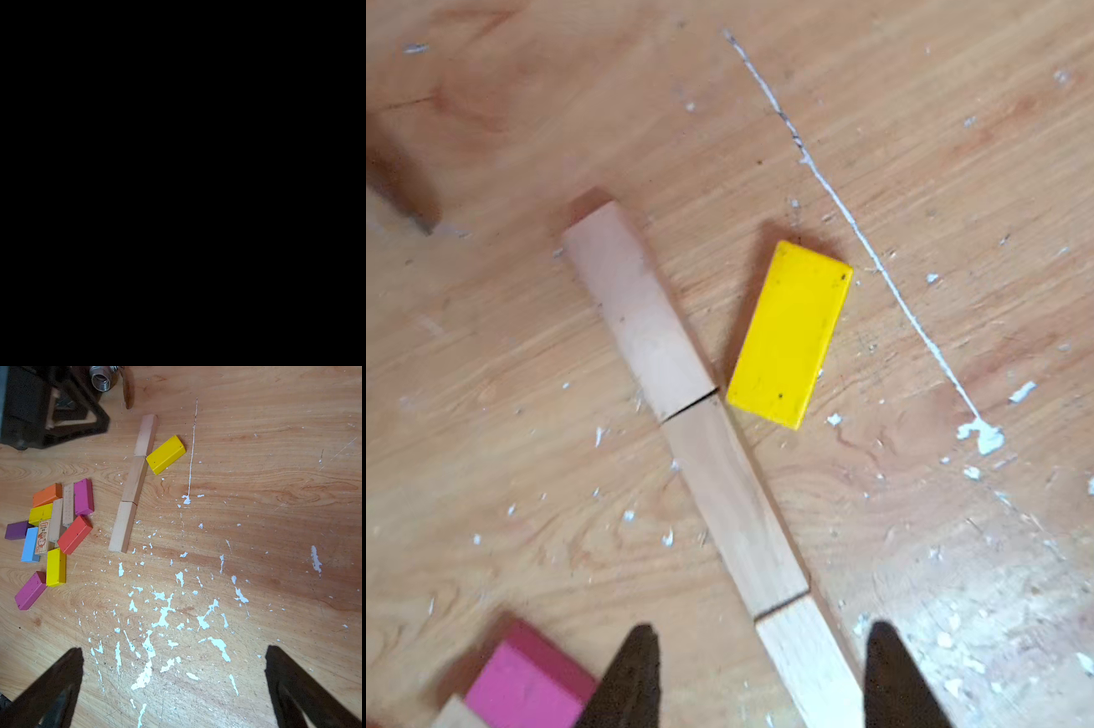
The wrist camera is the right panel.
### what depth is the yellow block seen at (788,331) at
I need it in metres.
0.204 metres

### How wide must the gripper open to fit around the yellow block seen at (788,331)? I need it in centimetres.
2.9 centimetres

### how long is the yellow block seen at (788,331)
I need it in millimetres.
59 millimetres

